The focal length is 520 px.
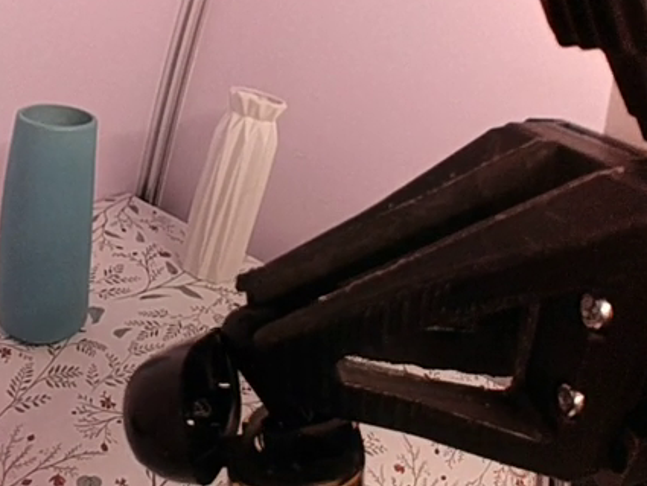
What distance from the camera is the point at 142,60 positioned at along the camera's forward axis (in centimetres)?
69.4

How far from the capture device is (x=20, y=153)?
14.42 inches

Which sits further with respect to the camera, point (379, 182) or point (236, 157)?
point (379, 182)

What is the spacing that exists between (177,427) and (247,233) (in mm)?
589

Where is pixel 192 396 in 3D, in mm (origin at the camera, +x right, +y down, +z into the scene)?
(-19, 23, 73)

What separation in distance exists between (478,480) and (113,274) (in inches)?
18.74

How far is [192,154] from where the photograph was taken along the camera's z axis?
803mm

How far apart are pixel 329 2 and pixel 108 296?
1.564ft

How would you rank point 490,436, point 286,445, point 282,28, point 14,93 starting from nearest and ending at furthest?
point 286,445 < point 490,436 < point 14,93 < point 282,28

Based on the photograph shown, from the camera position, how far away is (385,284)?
0.09 metres

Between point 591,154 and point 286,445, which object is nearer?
point 286,445

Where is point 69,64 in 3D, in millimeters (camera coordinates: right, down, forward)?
(-315, -226, 571)

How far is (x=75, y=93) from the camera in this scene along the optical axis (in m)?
0.60

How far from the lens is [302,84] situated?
2.325ft

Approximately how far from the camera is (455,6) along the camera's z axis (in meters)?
0.61

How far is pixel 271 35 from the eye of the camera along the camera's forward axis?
0.70m

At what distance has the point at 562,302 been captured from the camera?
3.73 inches

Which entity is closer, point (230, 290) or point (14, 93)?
point (14, 93)

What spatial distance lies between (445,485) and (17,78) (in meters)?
0.64

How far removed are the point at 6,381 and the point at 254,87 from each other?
1.721 feet

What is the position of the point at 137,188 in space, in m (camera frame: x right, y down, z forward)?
(-0.307, -0.093, 0.822)

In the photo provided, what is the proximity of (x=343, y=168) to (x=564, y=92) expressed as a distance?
0.32 metres

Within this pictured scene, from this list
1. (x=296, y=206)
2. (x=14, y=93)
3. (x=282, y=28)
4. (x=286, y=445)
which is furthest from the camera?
(x=296, y=206)
